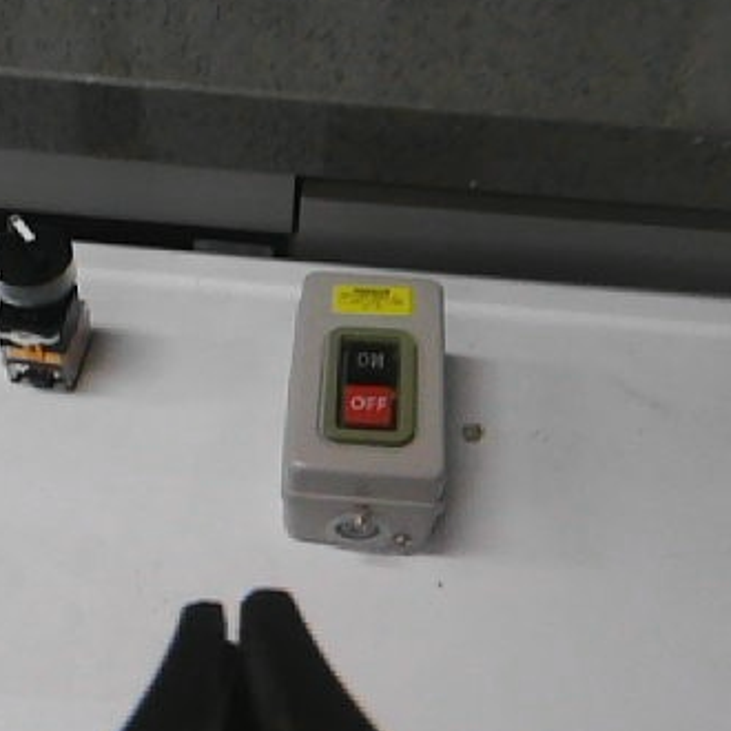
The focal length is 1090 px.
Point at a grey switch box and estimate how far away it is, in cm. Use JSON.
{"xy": [364, 426], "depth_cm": 38.9}
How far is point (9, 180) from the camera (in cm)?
52.0
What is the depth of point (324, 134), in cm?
45.2
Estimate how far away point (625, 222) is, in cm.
48.3
